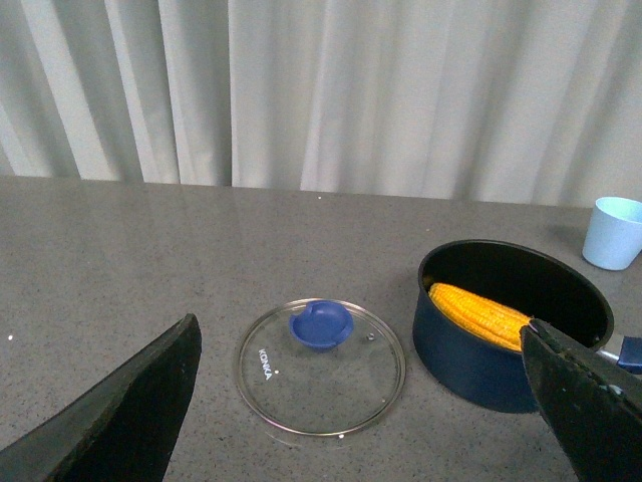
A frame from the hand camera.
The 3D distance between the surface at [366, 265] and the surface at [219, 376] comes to 25.0 cm.
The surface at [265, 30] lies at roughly 60.4 cm from the camera.
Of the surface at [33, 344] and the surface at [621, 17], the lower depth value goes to the surface at [33, 344].
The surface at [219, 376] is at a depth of 38.5 cm.
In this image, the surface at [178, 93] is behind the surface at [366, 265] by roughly 8.6 cm.
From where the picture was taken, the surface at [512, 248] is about 43.4 cm away.
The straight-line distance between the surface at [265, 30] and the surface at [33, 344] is 51.8 cm.
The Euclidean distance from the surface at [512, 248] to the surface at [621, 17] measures 41.9 cm.
